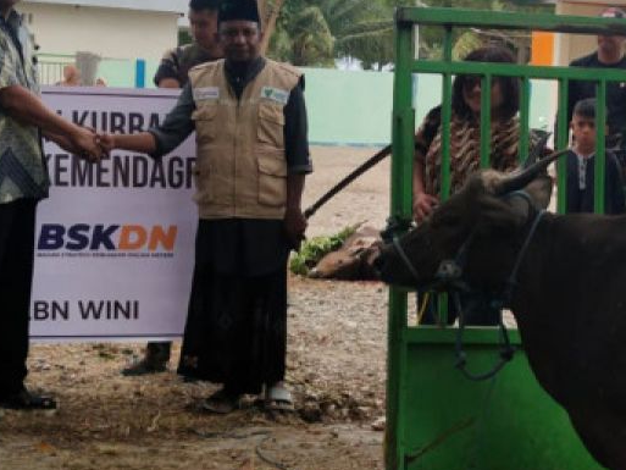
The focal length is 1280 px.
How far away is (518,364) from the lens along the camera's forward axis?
4647mm

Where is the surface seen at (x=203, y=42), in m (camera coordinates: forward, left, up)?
(6.78, 0.58, 1.02)

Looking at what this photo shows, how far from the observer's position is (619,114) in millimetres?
6461

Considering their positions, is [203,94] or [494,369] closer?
[494,369]

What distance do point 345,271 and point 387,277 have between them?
663 cm

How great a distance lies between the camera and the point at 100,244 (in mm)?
6427

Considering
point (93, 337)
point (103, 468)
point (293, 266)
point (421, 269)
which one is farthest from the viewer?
point (293, 266)

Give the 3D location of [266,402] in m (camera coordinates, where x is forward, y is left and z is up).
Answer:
(6.11, 0.22, -0.79)

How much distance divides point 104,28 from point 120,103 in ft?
119

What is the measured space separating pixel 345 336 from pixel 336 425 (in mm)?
2332

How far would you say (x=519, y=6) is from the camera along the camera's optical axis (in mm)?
23225

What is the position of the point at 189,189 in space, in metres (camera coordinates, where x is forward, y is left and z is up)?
(6.51, 0.62, 0.23)

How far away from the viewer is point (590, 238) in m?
3.92

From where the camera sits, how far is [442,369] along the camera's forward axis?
461cm

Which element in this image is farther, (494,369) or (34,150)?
(34,150)

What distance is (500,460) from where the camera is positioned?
4.65 m

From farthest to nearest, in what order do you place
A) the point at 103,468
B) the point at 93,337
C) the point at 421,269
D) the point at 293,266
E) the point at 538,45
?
the point at 538,45
the point at 293,266
the point at 93,337
the point at 103,468
the point at 421,269

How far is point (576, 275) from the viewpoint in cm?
388

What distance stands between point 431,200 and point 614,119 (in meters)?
2.12

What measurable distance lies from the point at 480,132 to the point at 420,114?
56.5ft

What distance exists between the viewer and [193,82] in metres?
5.95

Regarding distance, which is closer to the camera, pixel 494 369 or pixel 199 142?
pixel 494 369

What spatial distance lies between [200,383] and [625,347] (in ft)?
11.1
